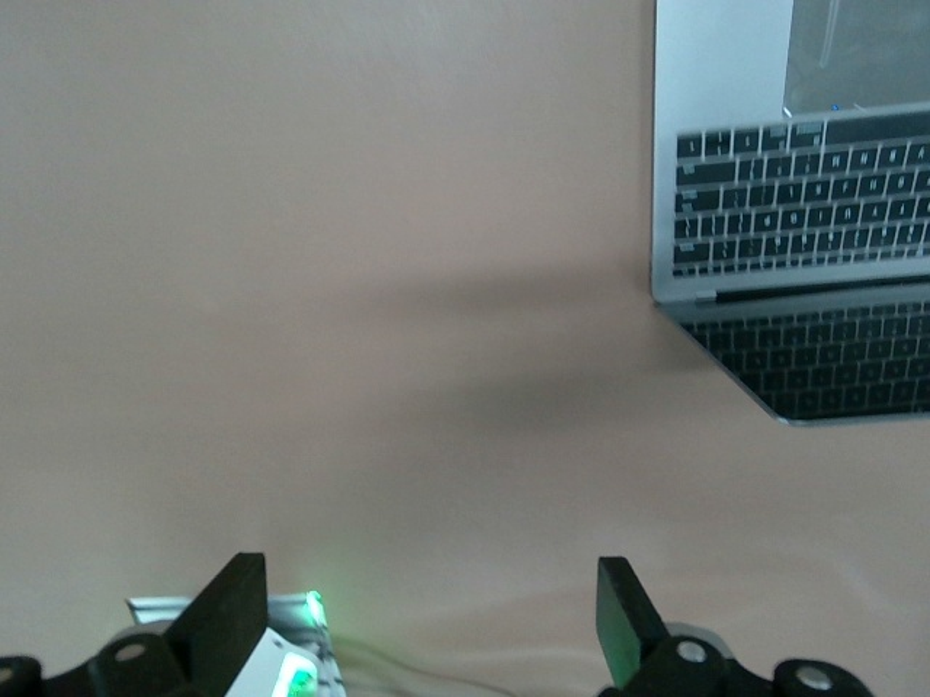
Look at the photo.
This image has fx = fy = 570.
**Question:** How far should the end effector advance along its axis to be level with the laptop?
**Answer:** 22.6 cm

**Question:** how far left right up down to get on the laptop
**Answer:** 22.4 cm right and 20.9 cm up

